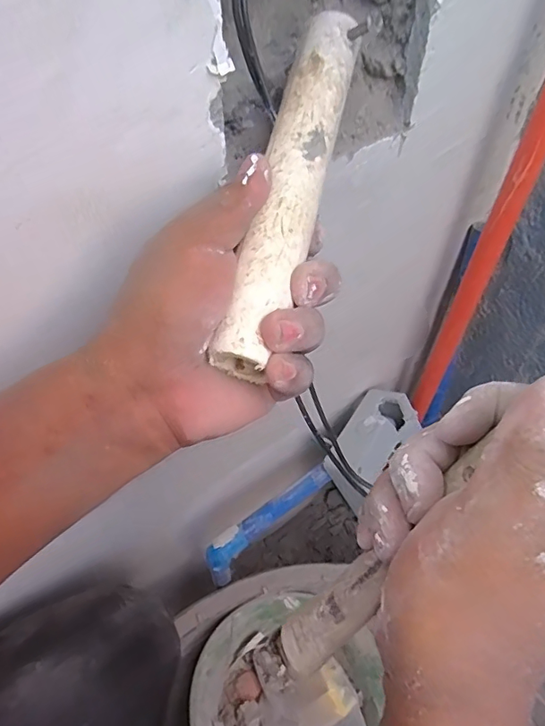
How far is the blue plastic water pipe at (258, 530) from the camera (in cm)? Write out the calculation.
Edges: (322, 465), (211, 576)
Actual size ≈ 16.2 cm
Apparent size = sqrt((322 - 211)^2 + (576 - 465)^2) = 157 px
Focal length ≈ 500 px
Depth = focal length * actual size / apparent size = 500 * 16.2 / 157 = 51.6 cm
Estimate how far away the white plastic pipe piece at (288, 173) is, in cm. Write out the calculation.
Edges: (341, 12), (236, 377)
Actual size ≈ 18.1 cm
Apparent size = sqrt((341 - 236)^2 + (377 - 12)^2) = 380 px
Depth = focal length * actual size / apparent size = 500 * 18.1 / 380 = 23.8 cm
